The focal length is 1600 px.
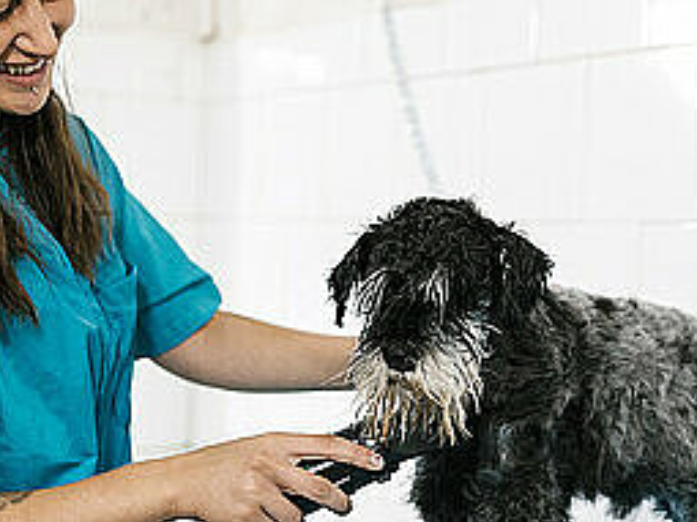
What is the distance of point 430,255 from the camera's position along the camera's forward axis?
1040 mm

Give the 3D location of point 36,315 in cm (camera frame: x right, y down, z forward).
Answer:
(-21, 4, 108)

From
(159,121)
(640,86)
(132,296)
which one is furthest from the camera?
(159,121)

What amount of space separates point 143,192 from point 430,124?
2.32 feet

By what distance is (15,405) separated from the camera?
107cm

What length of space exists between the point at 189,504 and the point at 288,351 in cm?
34

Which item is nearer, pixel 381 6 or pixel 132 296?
pixel 132 296

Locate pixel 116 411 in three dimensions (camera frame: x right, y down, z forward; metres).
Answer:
(-0.17, 0.11, 1.20)

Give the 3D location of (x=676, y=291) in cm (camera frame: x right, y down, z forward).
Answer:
(34, 3, 166)

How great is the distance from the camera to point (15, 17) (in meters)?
1.09

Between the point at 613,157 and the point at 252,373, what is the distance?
585 millimetres

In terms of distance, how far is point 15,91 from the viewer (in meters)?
1.11

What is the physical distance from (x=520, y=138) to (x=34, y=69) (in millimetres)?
895

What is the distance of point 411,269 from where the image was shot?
3.40 ft

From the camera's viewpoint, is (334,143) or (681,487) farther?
(334,143)

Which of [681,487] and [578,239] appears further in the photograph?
[578,239]

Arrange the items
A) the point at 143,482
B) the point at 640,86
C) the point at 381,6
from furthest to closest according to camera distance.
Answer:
the point at 381,6 → the point at 640,86 → the point at 143,482

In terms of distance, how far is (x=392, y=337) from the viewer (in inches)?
40.9

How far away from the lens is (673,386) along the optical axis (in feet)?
3.85

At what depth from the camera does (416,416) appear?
1.05m

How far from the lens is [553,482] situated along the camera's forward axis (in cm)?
113

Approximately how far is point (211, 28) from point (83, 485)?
169 cm

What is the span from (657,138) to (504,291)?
2.25 feet
